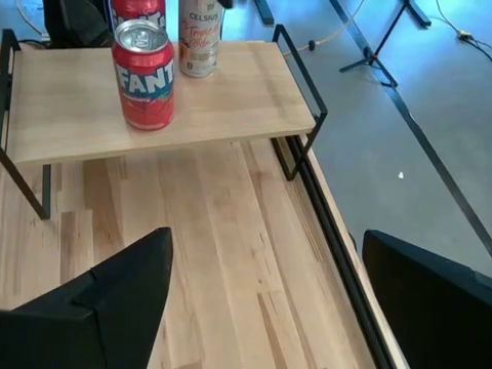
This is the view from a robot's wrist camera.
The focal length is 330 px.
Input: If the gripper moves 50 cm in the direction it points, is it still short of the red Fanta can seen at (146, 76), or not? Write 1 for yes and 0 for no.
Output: 0
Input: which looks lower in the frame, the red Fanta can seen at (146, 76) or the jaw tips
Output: the jaw tips
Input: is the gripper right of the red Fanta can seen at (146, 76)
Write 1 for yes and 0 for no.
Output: 1
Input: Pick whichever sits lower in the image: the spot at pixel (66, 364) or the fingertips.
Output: the spot at pixel (66, 364)
